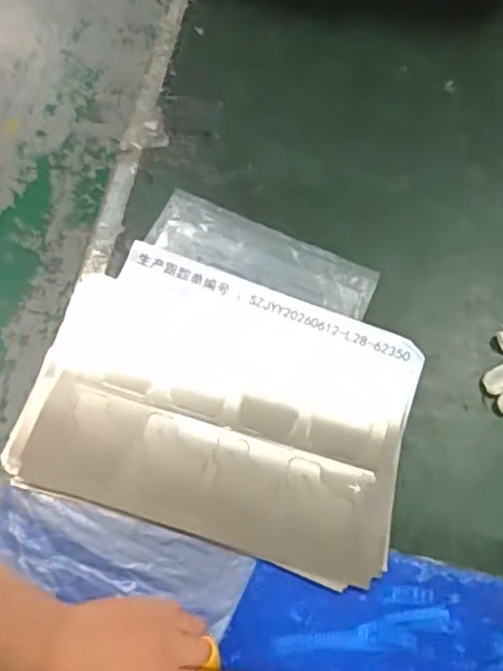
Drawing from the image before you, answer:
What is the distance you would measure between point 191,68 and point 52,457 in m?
0.461

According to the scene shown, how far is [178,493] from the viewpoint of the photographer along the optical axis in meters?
0.567

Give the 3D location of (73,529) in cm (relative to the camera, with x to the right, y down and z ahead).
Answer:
(-14.6, 15.8, 55.4)

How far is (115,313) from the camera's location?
61.9 cm

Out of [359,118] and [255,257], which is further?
[359,118]

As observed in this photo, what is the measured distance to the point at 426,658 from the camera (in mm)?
538

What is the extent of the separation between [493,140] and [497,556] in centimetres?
43.2

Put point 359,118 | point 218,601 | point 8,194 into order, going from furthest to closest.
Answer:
1. point 8,194
2. point 359,118
3. point 218,601

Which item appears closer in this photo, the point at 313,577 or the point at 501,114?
the point at 313,577

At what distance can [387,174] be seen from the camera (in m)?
0.700

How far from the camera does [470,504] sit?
1.920ft

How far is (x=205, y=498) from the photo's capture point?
1.860 feet

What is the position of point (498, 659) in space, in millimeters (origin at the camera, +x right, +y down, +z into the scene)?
(190, 248, 541)

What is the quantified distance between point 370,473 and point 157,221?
311 mm

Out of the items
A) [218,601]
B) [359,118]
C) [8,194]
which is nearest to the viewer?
[218,601]

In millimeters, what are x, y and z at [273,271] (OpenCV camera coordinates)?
(21, -63, 652)

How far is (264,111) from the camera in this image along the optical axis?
28.57 inches

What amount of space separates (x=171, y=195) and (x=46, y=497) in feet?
1.021

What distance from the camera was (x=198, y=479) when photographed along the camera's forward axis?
22.46 inches

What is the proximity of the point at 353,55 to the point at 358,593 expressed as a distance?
581 millimetres

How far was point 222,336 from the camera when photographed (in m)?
0.623

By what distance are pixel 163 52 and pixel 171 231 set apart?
23.5 centimetres

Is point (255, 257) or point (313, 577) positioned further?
point (255, 257)
